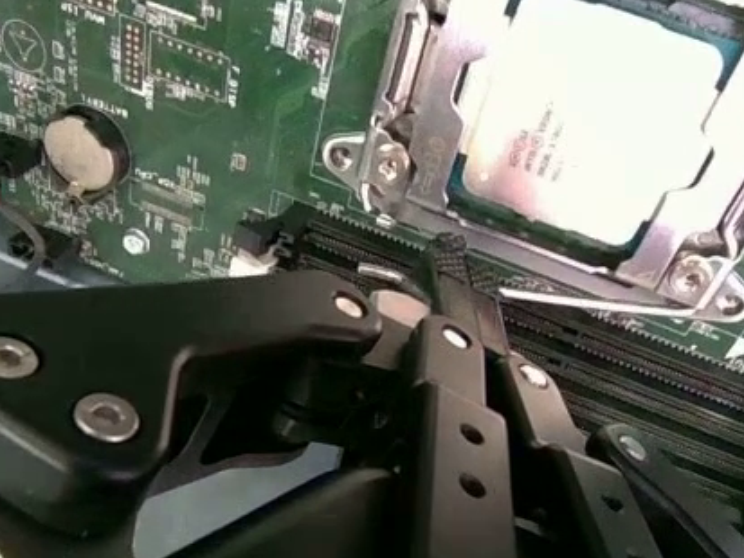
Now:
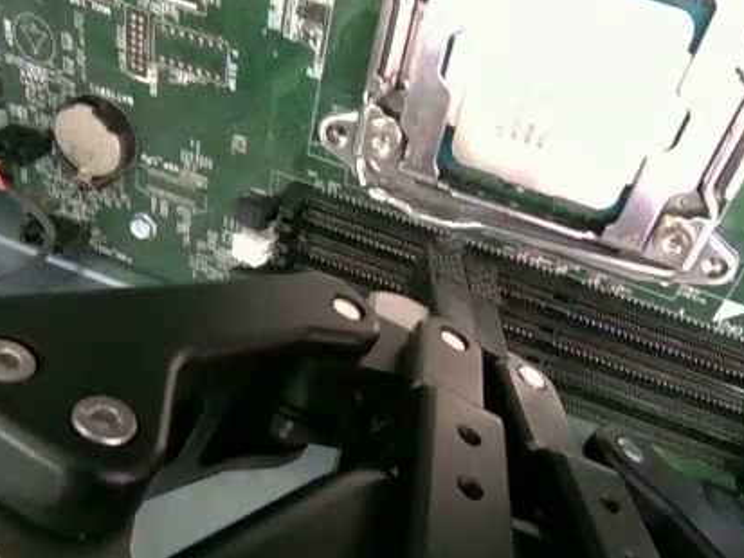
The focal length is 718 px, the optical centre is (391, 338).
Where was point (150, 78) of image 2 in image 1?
[145, 91]
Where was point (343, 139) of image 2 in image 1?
[347, 161]
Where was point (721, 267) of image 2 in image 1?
[737, 305]
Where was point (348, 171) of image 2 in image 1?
[352, 195]
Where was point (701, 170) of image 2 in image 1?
[723, 208]
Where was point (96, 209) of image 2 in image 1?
[87, 222]
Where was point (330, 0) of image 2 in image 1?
[337, 19]
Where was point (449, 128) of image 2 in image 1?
[460, 156]
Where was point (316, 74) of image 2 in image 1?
[320, 94]
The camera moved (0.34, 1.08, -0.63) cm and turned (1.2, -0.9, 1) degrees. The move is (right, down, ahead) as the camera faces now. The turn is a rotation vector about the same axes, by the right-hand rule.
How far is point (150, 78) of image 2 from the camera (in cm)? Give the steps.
Same point in image 1: (145, 91)
Lens distortion: small
With the camera's turn undone = (145, 91) rotated by (-1.2, 0.9, -1) degrees = (155, 113)
Parallax in y = 113 - 78 = 35 px
Pixels from centre = 113 - 338 = -225 px
Depth = (focal length * move down - pixels from centre * move ahead) / parallax = (718 * 1.08 - (-225) * (-0.63)) / 35 = (775.44 - 141.75) / 35 = 633.69 / 35 = 18.1 cm
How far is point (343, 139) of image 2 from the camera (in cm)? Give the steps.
Same point in image 1: (347, 161)
Lens distortion: small
With the camera's turn undone = (347, 161) rotated by (-1.2, 0.9, -1) degrees = (356, 178)
Parallax in y = 178 - 139 = 39 px
Pixels from centre = 178 - 338 = -160 px
Depth = (focal length * move down - pixels from centre * move ahead) / parallax = (718 * 1.08 - (-160) * (-0.63)) / 39 = (775.44 - 100.8) / 39 = 674.64 / 39 = 17.3 cm
